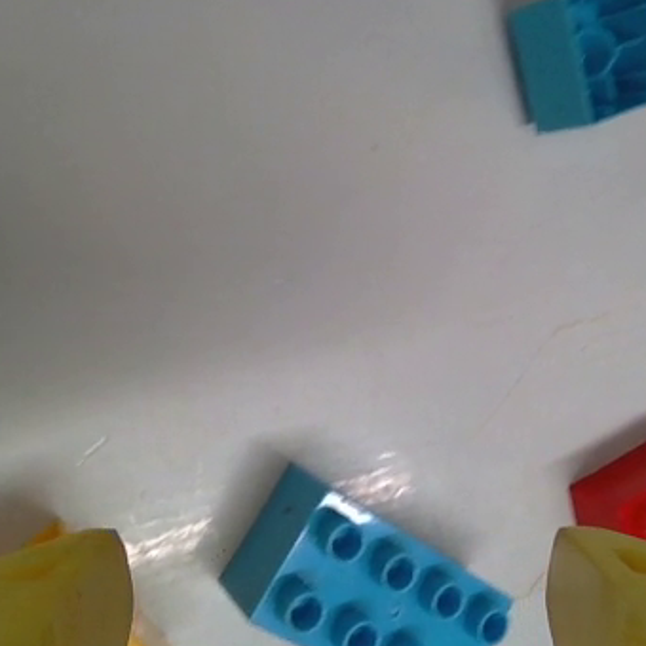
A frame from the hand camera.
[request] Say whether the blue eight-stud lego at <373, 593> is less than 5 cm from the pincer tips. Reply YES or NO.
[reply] NO
